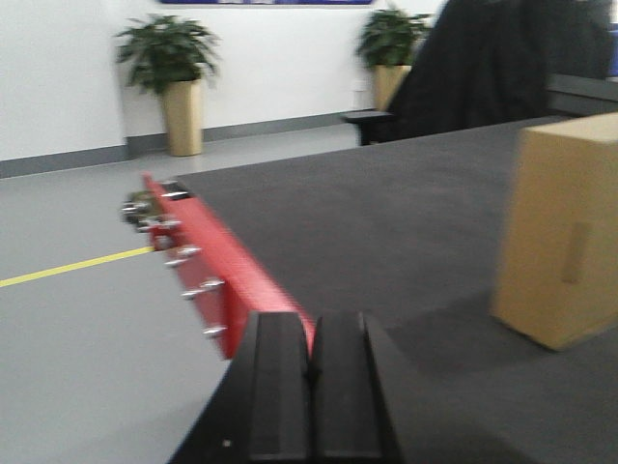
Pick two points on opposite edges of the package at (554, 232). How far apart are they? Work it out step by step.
True size: about 17.2 cm
Endpoints: (554, 123), (554, 349)
Size in pixels = 349 - 123 = 226 px
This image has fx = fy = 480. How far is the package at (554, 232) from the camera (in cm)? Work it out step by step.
Distance from the camera = focal length * true size / size in pixels = 480 * 17.2 / 226 = 36.5 cm
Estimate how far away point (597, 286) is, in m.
0.366
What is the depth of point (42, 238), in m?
2.366
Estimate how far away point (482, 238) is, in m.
0.580
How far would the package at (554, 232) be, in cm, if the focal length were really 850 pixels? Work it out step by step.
Distance from the camera = focal length * true size / size in pixels = 850 * 17.2 / 226 = 64.7 cm
